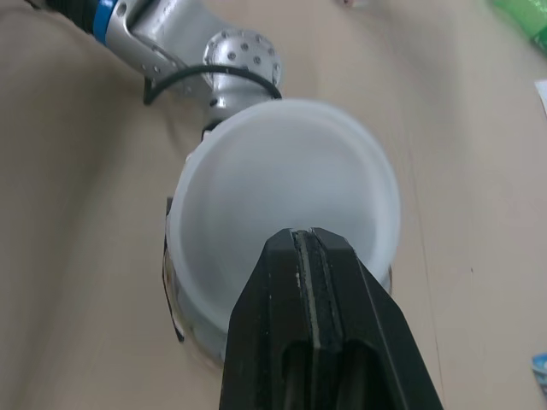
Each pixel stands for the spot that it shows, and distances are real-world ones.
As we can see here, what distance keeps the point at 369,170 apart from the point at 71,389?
0.213 meters

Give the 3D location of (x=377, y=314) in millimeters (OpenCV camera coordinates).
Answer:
(19, 20, 62)

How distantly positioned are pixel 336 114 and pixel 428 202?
251mm

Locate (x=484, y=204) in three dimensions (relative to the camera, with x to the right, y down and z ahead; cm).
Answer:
(20.9, -0.1, 33.4)

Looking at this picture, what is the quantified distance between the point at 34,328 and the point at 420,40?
0.458m

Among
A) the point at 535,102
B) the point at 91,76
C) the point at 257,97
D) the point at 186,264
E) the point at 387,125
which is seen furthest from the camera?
the point at 535,102

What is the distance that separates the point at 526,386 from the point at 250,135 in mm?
328

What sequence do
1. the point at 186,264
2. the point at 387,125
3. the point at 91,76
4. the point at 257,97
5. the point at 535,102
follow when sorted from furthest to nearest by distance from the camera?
the point at 535,102 → the point at 387,125 → the point at 91,76 → the point at 257,97 → the point at 186,264

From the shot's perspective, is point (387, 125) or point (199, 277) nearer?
point (199, 277)

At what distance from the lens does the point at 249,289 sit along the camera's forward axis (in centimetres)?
6.8

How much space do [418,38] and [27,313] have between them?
45.7 cm

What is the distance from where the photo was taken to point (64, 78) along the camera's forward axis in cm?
26.4

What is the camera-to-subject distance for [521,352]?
0.942ft

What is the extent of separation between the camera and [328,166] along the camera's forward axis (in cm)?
10.4

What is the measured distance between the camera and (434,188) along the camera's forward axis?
324 millimetres

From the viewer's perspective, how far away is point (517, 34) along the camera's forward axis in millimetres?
453

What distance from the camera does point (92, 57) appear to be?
275mm

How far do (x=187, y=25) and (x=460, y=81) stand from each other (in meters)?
0.323

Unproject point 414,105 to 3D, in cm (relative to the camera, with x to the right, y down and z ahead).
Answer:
(14.7, -10.6, 35.5)

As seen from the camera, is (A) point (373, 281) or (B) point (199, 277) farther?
(B) point (199, 277)

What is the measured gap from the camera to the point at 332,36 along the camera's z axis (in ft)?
1.174

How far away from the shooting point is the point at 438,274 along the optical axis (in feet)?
0.959

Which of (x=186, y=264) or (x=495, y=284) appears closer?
(x=186, y=264)
